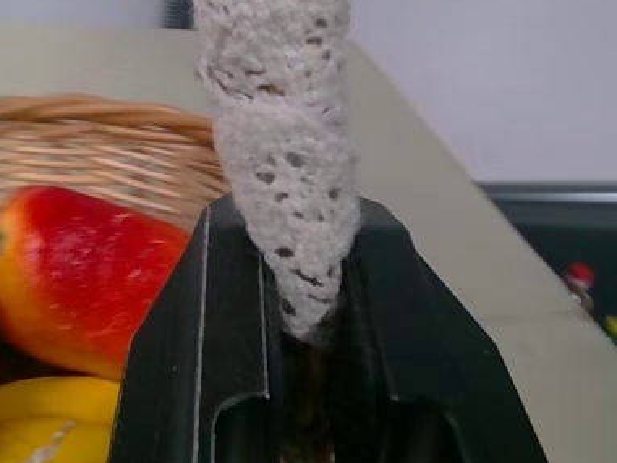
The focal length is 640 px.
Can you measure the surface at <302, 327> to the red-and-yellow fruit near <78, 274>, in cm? 13.5
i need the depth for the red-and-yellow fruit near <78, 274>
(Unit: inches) 7.3
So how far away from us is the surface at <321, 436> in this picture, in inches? 3.0
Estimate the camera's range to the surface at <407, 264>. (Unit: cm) 7.0
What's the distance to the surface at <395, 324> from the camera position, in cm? 6.4
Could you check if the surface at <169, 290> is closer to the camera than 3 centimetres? Nope.
